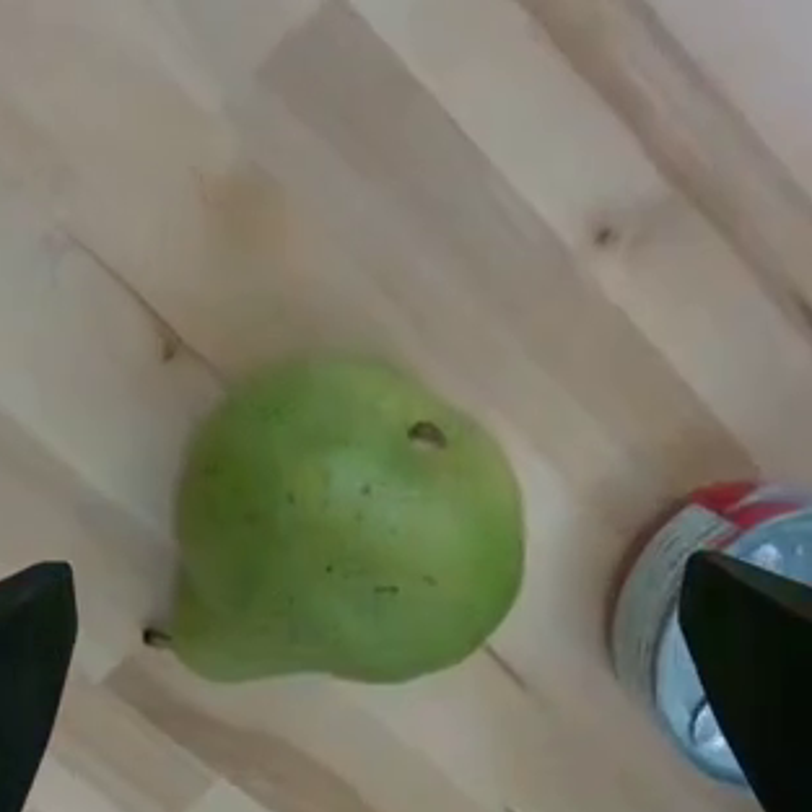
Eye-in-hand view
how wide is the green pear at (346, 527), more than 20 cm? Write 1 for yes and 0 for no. 0
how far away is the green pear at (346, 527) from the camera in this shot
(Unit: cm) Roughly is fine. It's about 17 cm away.
